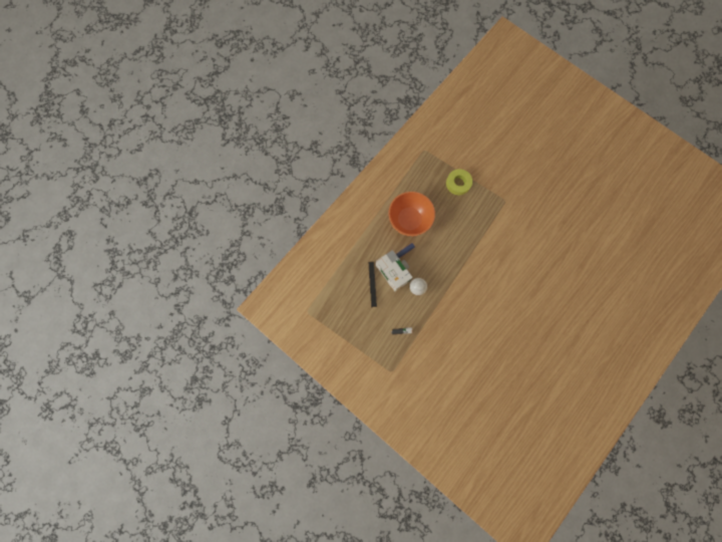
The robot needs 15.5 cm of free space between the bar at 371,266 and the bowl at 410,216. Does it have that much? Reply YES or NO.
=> NO
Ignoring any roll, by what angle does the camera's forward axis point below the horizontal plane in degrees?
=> 78 deg
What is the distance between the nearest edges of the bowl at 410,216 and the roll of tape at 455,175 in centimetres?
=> 7.9 cm
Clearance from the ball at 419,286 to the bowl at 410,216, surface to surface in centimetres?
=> 10.7 cm
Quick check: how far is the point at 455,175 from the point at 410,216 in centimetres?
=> 16.3 cm
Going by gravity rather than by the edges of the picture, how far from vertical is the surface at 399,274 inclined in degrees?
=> 90 deg
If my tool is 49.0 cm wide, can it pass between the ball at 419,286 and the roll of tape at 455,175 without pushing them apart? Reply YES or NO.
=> NO
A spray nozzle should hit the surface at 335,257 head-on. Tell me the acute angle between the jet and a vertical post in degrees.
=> 0 deg
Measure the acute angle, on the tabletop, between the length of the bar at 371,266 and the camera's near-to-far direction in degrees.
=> 2 deg
